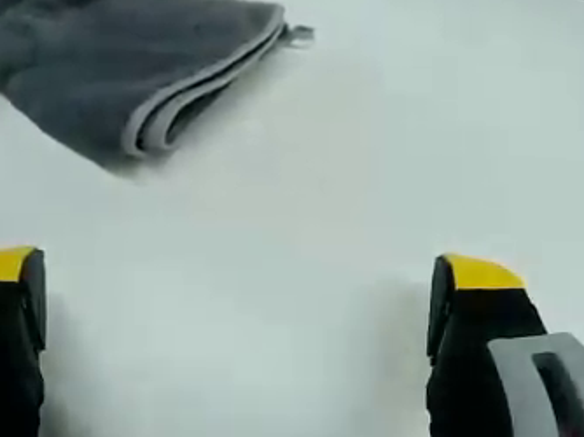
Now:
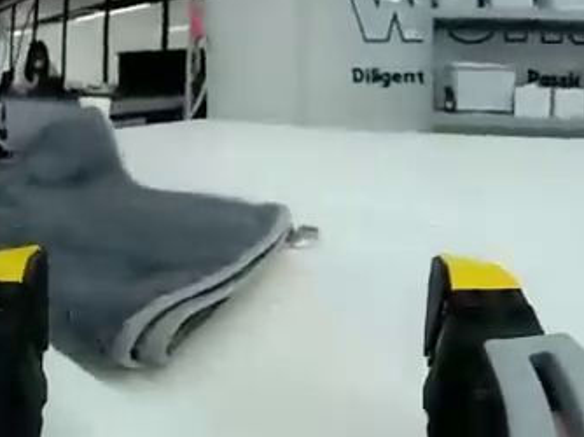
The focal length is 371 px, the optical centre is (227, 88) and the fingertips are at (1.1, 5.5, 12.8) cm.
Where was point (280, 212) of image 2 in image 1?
[275, 11]
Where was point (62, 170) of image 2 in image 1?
out of view
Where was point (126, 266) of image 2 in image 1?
[130, 66]
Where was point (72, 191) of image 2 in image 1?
[81, 8]
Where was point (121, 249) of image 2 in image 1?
[125, 51]
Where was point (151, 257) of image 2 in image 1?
[152, 56]
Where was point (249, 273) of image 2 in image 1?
[243, 66]
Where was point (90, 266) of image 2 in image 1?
[96, 70]
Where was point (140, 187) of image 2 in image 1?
out of view
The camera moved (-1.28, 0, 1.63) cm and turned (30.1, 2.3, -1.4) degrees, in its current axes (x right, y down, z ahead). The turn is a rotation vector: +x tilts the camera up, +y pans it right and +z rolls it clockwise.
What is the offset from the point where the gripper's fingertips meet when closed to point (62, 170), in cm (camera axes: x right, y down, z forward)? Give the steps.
In image 1: out of view, so can't triangulate
Depth: about 30.1 cm
Right of the camera: about -14.8 cm
Down from the camera: about 7.3 cm
From the fingertips = (right, down, depth) - fingertips = (-14.8, 7.3, 30.1) - (1.1, 5.5, 12.8) = (-15.9, 1.8, 17.3) cm
Would the fingertips close on that exact spot? no
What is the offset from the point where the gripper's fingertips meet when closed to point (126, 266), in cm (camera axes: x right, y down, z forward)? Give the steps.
In image 1: (130, 66)
Lens distortion: too large to triangulate
Depth: about 17.8 cm
Right of the camera: about -5.5 cm
Down from the camera: about 9.6 cm
From the fingertips = (right, down, depth) - fingertips = (-5.5, 9.6, 17.8) - (1.1, 5.5, 12.8) = (-6.6, 4.1, 5.0) cm
Would the fingertips close on that exact spot? no
